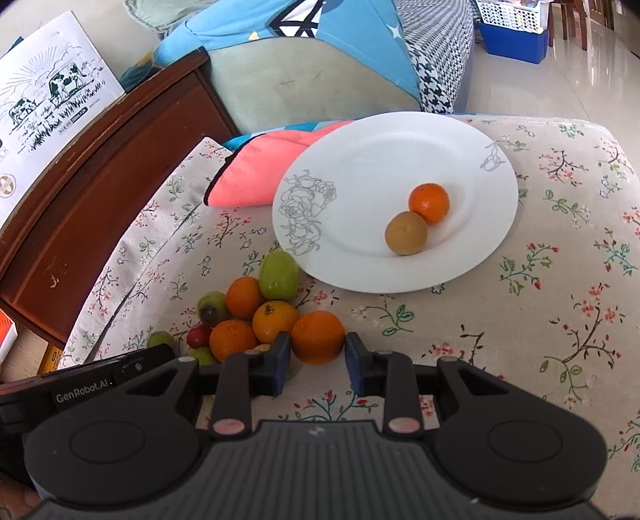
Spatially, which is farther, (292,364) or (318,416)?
(292,364)

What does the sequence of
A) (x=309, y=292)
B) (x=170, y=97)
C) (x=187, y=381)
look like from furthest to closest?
(x=170, y=97), (x=309, y=292), (x=187, y=381)

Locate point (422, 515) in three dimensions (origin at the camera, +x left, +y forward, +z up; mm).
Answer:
(-17, 32, -39)

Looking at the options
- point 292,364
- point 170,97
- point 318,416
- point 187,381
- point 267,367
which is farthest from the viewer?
point 170,97

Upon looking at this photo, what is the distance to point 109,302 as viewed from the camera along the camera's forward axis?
0.966 ft

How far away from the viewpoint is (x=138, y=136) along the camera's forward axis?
12.96 inches

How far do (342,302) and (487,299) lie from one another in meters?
0.094

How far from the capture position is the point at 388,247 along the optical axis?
0.205 m

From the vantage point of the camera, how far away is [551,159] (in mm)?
204

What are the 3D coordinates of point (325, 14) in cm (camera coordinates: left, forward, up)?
(-1.2, 25.7, 30.3)

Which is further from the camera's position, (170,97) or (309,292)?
(170,97)

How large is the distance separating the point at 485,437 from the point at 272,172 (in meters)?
0.295

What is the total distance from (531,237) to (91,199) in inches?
18.10

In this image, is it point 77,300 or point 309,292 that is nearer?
point 309,292

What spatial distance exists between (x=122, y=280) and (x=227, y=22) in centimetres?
38.0

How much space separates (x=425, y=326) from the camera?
0.165 metres

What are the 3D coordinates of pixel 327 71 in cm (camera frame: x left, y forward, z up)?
(-1.6, 33.1, 26.1)

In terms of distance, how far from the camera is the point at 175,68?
33.0 cm

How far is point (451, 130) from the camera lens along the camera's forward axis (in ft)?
0.780

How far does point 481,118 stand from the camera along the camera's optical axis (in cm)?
27.2

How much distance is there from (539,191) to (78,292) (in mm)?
513

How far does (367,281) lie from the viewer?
188 millimetres

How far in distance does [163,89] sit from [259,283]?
0.341 m
